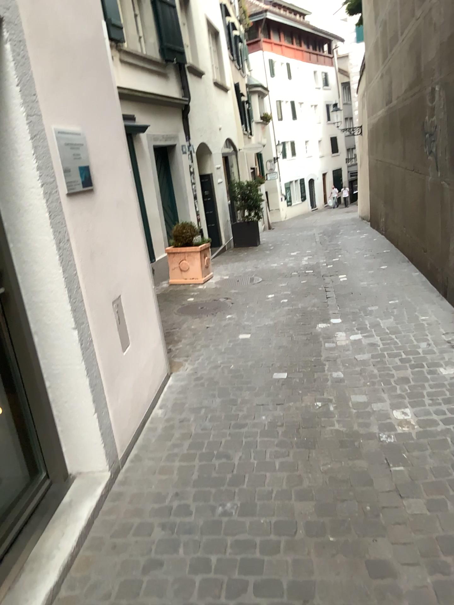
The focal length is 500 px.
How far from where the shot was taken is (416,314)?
4.61 metres

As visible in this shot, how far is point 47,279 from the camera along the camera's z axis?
2.23m

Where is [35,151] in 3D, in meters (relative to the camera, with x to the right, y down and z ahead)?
(-0.82, -0.64, 2.14)

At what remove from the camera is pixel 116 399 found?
2.72 meters

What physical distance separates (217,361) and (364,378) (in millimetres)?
1188

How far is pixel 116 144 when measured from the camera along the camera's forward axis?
317cm

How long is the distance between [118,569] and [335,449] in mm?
1224

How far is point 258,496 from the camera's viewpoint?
91.0 inches

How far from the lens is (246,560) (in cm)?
194

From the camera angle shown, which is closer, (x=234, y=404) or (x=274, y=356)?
(x=234, y=404)

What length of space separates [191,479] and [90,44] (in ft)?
7.86

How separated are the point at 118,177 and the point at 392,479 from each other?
2.34 meters

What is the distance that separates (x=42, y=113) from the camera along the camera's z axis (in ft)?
7.19

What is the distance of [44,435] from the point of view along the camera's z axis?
2385mm

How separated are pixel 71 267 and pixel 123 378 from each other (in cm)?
81

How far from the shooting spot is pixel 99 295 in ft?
8.68

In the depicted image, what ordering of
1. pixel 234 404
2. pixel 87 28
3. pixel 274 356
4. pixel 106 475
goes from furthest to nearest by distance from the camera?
pixel 274 356
pixel 234 404
pixel 87 28
pixel 106 475

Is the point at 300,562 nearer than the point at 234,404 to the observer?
Yes

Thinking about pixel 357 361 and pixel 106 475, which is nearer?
pixel 106 475

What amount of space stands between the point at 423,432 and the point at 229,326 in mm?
2559

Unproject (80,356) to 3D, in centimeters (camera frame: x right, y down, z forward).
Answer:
(-69, 26, 235)

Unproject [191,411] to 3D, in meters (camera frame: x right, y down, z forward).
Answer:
(-0.23, 0.71, 3.25)

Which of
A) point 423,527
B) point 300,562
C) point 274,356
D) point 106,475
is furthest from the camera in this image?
point 274,356
